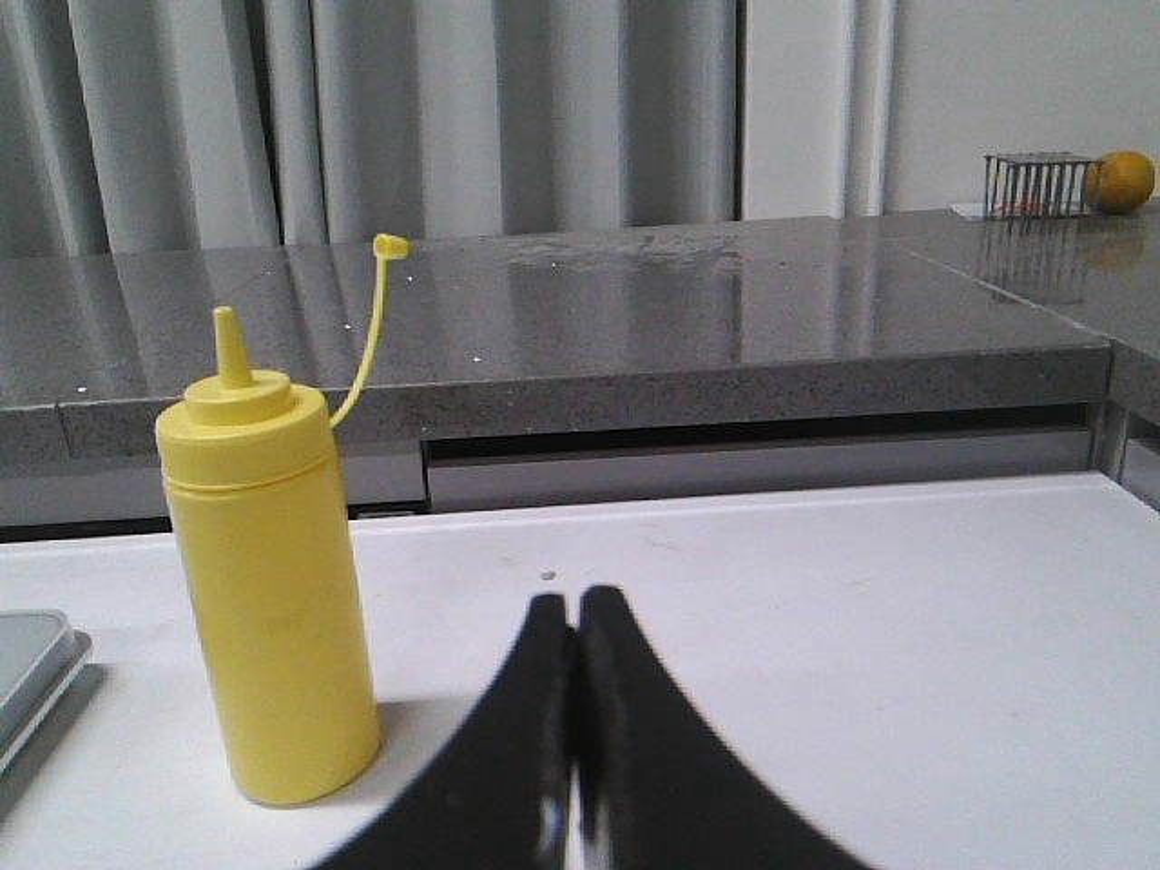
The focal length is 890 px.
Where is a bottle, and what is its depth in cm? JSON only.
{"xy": [256, 493], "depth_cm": 31.9}
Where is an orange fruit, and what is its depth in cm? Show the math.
Location: (1121, 182)
Edge pixels: (1119, 153), (1119, 212)
Size in the image = 212 - 153 = 59 px
Physical size ≈ 6.6 cm
Depth = focal length · physical size / size in the image = 890 · 6.6 / 59 = 99.6 cm
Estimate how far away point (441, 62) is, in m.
1.14
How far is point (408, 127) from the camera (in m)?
1.18
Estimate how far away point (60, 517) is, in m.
0.61
